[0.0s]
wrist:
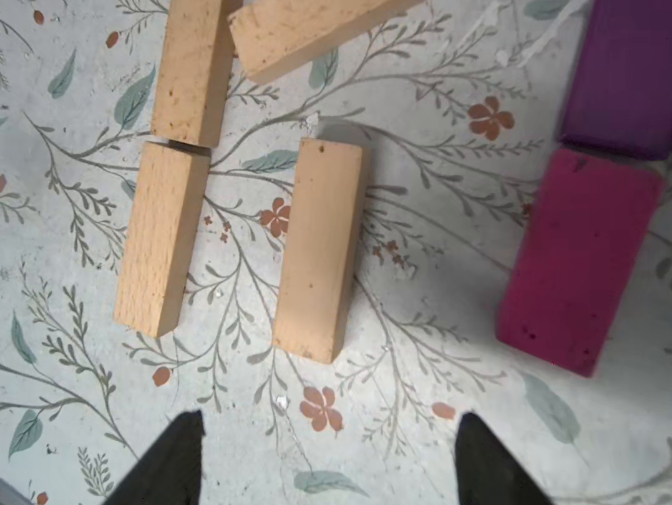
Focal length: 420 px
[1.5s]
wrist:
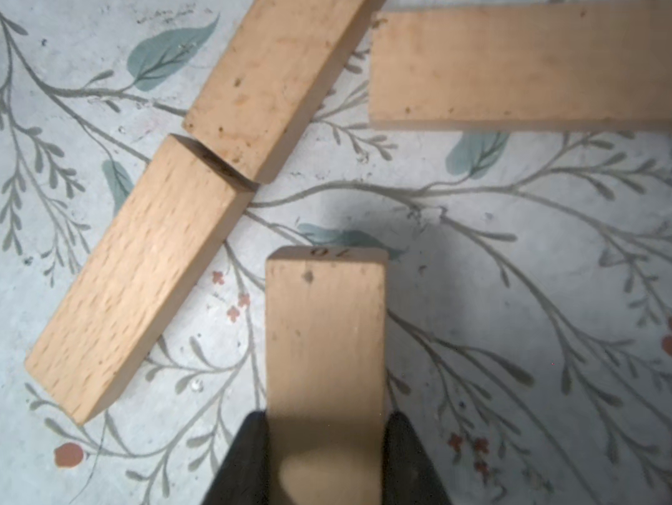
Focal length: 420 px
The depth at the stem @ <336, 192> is 0.114 m.
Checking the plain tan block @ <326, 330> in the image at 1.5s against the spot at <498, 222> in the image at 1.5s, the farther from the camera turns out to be the spot at <498, 222> in the image at 1.5s.
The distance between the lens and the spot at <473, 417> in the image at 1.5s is 0.113 m.
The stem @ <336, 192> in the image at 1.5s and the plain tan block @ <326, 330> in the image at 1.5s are 0.042 m apart.
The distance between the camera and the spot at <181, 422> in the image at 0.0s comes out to 0.094 m.
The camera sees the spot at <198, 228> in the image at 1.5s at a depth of 0.107 m.
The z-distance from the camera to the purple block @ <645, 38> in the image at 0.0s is 0.115 m.
